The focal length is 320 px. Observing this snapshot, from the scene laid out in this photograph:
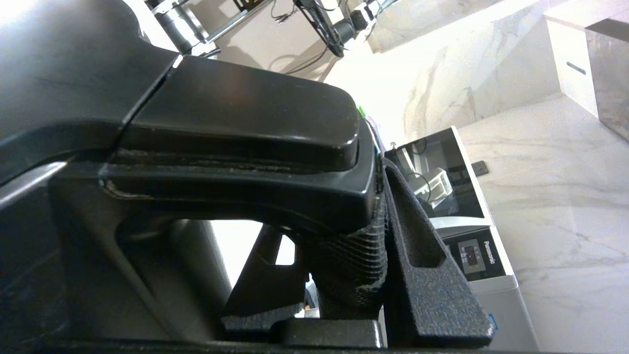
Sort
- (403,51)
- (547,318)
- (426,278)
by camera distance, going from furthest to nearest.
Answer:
(403,51) → (547,318) → (426,278)

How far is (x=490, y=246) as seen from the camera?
0.485 metres

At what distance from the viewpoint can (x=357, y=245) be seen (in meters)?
0.072

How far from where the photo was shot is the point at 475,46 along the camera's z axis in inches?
46.62

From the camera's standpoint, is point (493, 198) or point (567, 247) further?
point (493, 198)

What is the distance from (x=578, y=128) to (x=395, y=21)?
860 millimetres

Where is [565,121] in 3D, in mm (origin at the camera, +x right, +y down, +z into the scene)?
(841, -190, 1064)

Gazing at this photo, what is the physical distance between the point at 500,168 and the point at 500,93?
373mm

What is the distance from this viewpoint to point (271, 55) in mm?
1471

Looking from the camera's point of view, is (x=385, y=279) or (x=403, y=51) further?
(x=403, y=51)

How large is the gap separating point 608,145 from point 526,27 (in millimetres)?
504

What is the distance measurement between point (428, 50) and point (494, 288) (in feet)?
3.396

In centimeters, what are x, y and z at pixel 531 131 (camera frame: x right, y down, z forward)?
(76.5, -16.3, 112.2)

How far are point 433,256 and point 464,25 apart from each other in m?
1.427

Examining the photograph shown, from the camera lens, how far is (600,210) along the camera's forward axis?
0.775 meters

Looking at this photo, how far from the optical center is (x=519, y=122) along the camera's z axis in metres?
1.198

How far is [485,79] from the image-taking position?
4.093ft

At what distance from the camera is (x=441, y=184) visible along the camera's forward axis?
633 mm

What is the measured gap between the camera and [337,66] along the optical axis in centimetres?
108.8

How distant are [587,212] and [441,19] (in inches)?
40.40

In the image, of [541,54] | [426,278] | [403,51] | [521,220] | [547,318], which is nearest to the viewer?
[426,278]

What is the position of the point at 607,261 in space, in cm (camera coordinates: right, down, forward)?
(63.2, 18.2, 68.4)

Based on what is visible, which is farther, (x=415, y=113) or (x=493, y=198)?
(x=415, y=113)
